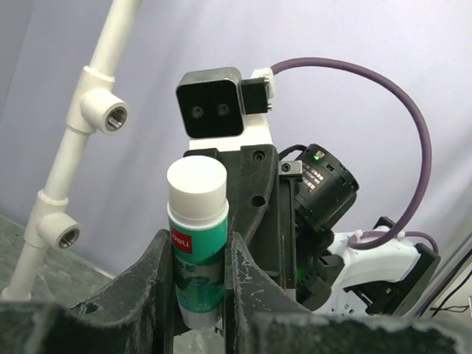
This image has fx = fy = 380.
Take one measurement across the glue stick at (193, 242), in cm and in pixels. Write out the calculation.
True size ≈ 1.7 cm
Endpoints: (172, 242), (225, 242)
Size in the image = 225 - 172 = 53 px
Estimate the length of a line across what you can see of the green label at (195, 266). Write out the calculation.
True size ≈ 1.3 cm
Endpoints: (174, 266), (223, 266)
Size in the image = 223 - 174 = 49 px
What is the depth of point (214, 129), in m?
0.261
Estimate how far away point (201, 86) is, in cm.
24.4
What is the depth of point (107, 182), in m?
0.860
